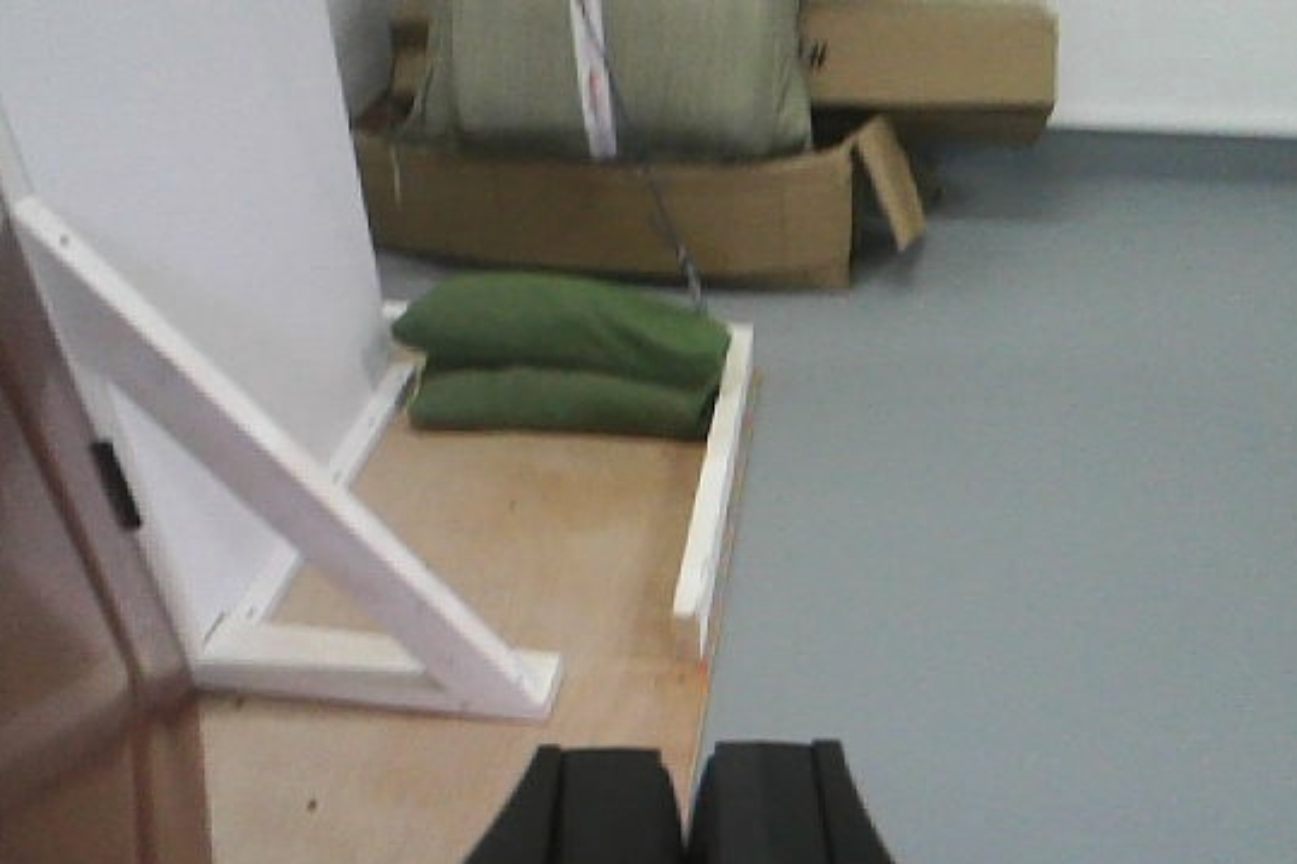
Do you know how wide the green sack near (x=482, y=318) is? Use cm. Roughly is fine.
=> 13
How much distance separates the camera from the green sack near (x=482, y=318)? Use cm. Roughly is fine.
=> 166
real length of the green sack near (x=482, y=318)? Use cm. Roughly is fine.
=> 45
